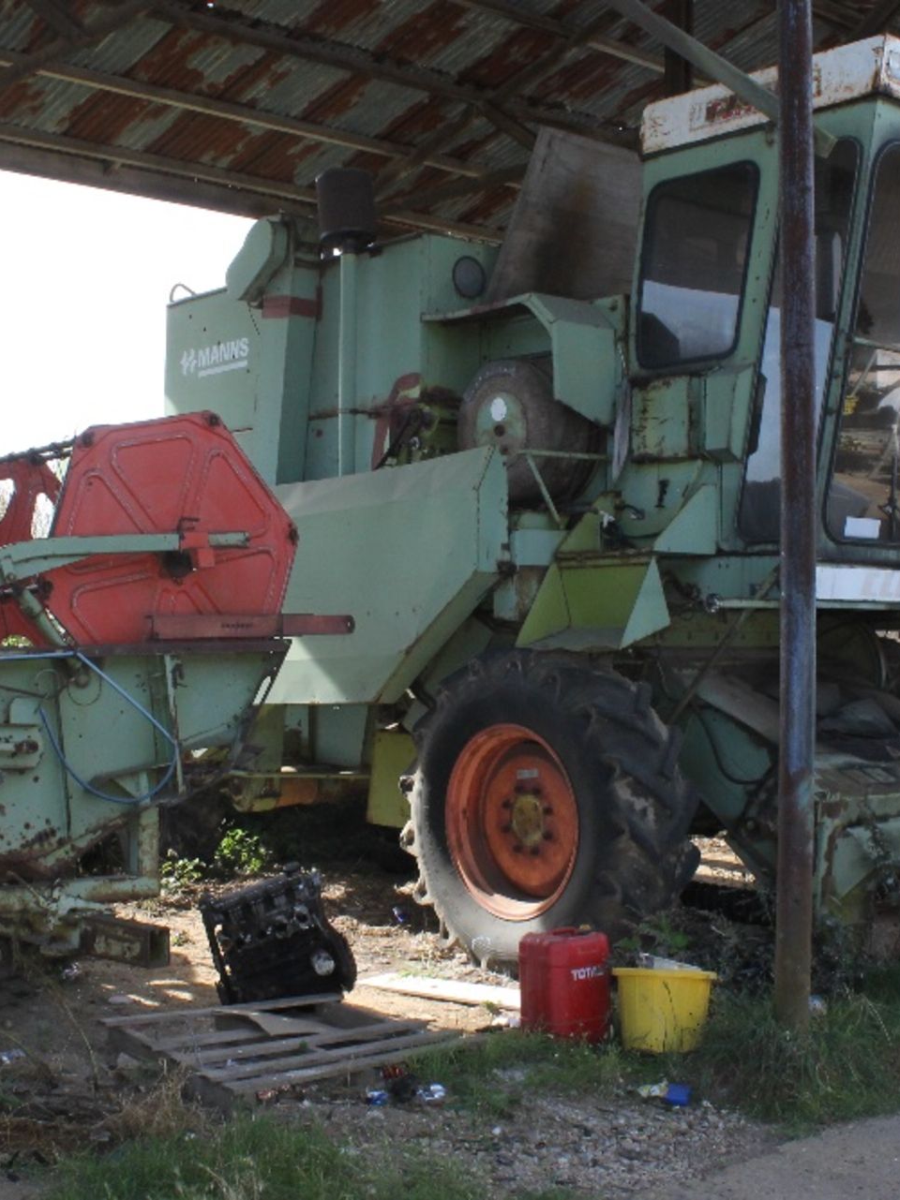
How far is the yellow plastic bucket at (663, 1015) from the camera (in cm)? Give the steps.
Edge pixels: (616, 1008), (709, 1008)
Real span ≈ 31.2 cm
Apparent span = 709 - 616 = 93 px
Focal length ≈ 1590 px
Depth = focal length · real span / apparent span = 1590 · 31.2 / 93 = 533.4 cm
